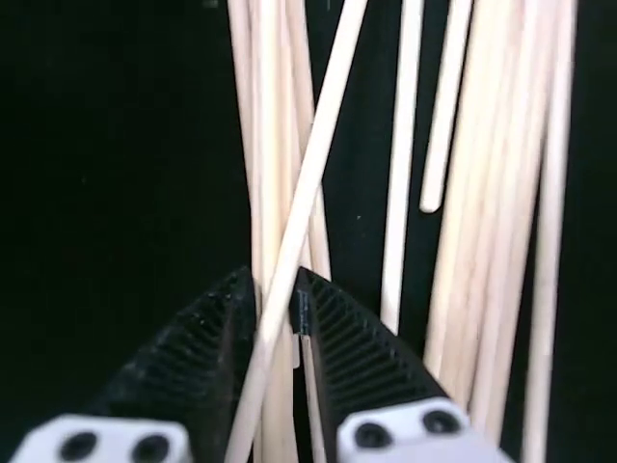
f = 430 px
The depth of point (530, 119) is 14.0 centimetres.
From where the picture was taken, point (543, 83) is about 13.9 centimetres away.
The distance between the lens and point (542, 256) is 14.8 centimetres.
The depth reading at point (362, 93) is 13.7 centimetres.
